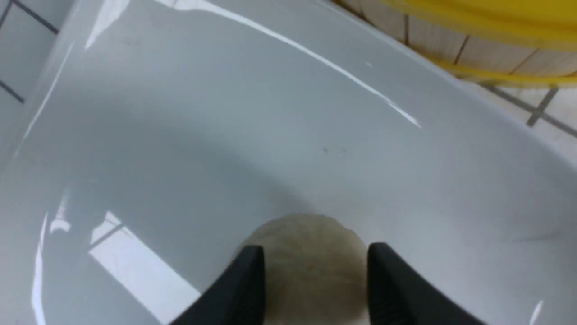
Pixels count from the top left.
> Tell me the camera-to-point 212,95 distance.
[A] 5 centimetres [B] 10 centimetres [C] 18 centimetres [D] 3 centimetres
[C] 18 centimetres
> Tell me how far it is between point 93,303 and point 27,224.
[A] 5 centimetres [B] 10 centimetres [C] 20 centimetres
[A] 5 centimetres
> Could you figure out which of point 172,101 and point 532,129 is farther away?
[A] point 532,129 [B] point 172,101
[B] point 172,101
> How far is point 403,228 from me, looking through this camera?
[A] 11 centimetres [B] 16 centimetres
[B] 16 centimetres
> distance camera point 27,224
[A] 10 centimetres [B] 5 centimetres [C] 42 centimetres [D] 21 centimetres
[D] 21 centimetres
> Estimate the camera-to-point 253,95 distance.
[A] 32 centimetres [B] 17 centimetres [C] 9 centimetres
[B] 17 centimetres
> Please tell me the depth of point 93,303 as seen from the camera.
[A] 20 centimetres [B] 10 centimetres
[A] 20 centimetres
